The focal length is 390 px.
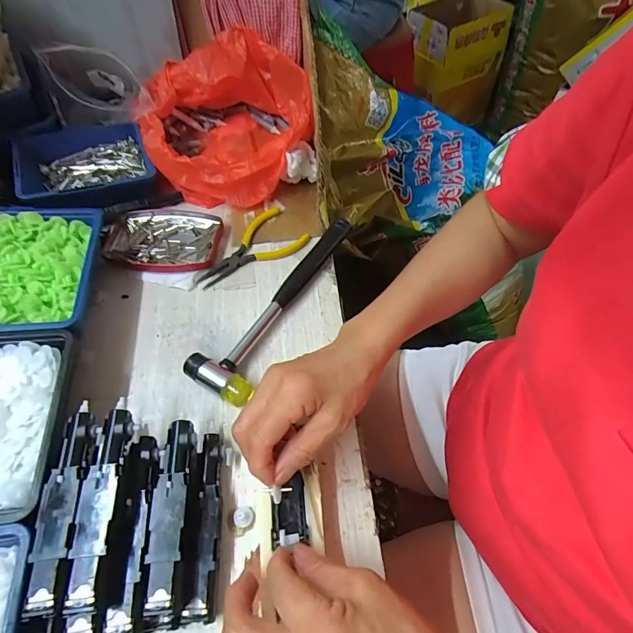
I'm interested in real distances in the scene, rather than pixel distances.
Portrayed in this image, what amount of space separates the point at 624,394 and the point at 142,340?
37.4cm

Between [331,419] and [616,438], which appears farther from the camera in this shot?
[331,419]

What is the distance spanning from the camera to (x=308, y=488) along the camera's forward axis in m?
0.283

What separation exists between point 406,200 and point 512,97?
1008 mm

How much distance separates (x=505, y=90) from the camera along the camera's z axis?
147.1 centimetres

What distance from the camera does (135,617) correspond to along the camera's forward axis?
236 millimetres

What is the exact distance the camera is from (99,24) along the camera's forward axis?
53.8cm

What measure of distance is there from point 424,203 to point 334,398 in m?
0.668

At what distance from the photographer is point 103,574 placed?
236mm

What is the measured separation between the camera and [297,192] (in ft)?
1.573

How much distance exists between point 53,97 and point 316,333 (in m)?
0.416

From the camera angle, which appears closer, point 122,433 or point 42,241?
point 122,433

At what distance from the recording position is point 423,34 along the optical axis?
1328 millimetres

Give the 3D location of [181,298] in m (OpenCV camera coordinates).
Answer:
(-0.140, -0.019, 0.407)

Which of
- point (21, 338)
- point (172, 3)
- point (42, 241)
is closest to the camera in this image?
point (21, 338)

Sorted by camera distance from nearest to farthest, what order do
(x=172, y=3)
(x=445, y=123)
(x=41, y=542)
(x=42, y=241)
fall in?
(x=41, y=542) < (x=42, y=241) < (x=172, y=3) < (x=445, y=123)

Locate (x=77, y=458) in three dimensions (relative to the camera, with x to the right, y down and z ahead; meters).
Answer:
(-0.168, 0.100, 0.276)

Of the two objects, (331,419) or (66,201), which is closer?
(331,419)

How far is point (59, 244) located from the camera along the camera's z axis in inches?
15.35

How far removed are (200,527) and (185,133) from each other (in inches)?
19.27

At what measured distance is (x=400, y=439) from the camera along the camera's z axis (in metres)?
0.484

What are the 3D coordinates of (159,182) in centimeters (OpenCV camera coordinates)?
(-18.2, -15.6, 45.4)

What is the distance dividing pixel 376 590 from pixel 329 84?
2.408 ft
